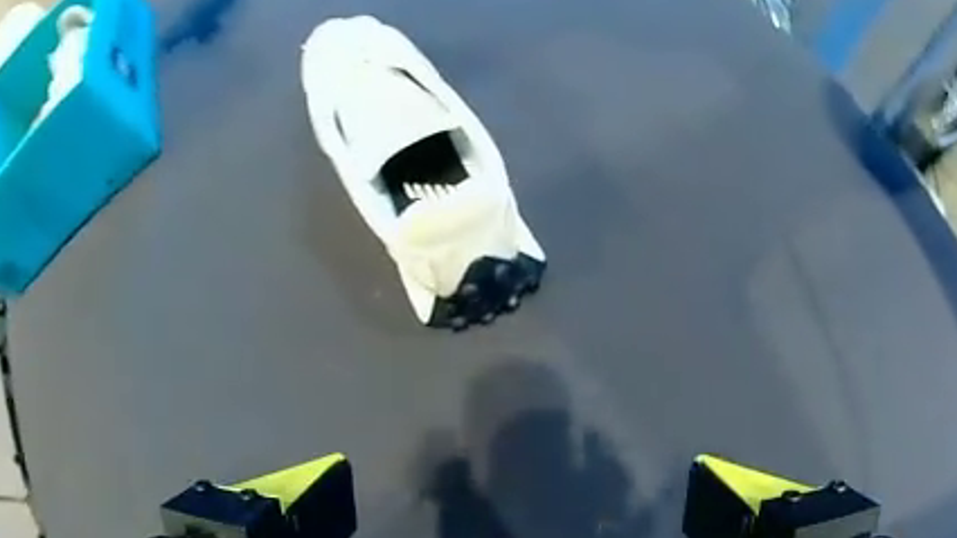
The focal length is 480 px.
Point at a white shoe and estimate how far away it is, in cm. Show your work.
Location: (417, 160)
Opposite edges: (354, 202), (483, 129)
Size in the image = √((483 - 354)² + (202 - 129)²) = 148 px
True size ≈ 8.9 cm
Distance = focal length · true size / size in the image = 480 · 8.9 / 148 = 28.9 cm
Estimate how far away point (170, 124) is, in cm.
39.5
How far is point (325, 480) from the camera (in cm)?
9.4
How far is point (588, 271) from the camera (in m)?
0.33
